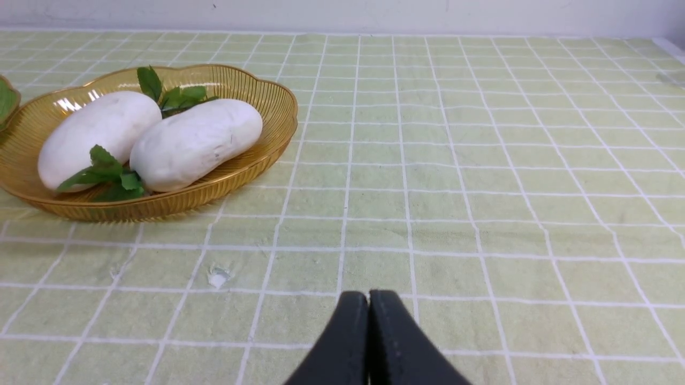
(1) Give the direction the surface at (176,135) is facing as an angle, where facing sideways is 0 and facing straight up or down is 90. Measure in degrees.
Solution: 64 deg
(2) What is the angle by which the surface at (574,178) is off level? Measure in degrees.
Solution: 0 deg
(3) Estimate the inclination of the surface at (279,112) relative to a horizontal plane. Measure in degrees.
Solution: 41 deg
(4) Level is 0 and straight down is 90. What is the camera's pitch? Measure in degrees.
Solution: 35 deg
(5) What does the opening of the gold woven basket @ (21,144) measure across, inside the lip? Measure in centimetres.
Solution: 24 cm
